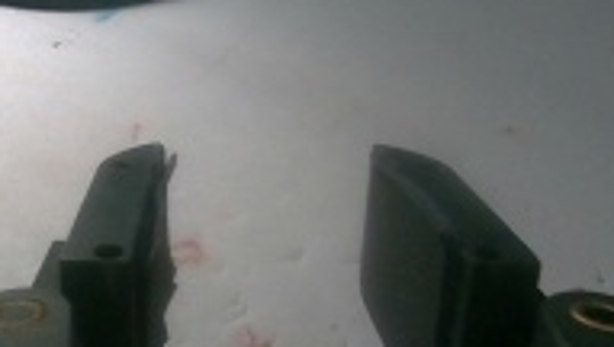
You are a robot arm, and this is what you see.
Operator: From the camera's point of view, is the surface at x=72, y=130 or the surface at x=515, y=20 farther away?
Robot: the surface at x=515, y=20
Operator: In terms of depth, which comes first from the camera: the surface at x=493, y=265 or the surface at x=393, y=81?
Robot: the surface at x=493, y=265
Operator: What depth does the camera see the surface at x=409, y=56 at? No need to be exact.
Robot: approximately 224 mm
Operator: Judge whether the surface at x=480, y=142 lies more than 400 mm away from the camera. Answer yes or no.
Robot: no
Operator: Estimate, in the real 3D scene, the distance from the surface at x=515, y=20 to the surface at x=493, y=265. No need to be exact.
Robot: approximately 187 mm
